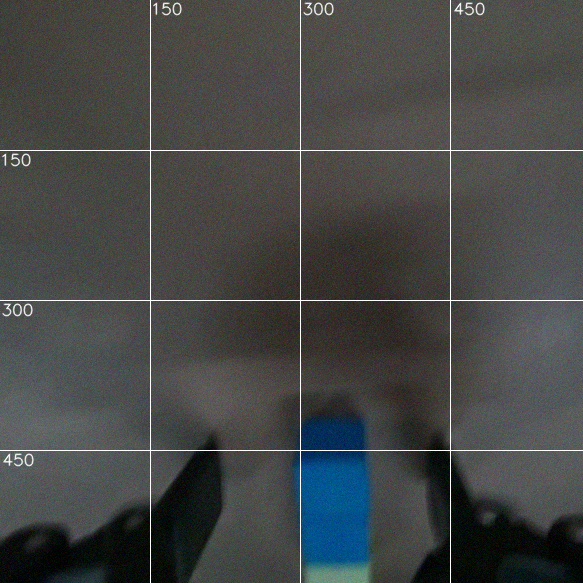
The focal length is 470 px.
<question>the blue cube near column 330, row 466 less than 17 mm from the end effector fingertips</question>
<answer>Nope.</answer>
